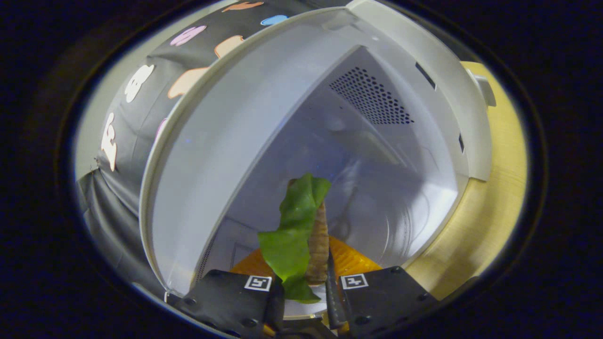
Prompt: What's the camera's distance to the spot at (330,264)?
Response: The depth is 84 mm.

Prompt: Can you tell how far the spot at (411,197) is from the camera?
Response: 154 mm or so.

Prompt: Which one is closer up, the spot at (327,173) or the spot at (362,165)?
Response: The nearer one is the spot at (362,165).

